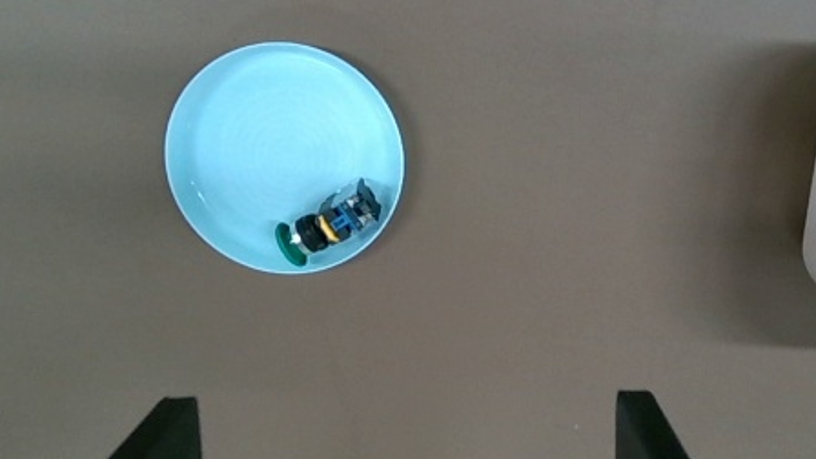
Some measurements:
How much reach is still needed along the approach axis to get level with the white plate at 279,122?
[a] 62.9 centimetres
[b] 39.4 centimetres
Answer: [b]
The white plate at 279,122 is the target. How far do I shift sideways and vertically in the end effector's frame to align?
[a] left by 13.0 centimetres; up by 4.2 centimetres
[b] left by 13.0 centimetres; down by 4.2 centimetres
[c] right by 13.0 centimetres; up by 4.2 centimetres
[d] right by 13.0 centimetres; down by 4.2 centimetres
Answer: [a]
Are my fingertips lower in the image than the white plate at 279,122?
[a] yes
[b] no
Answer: [a]
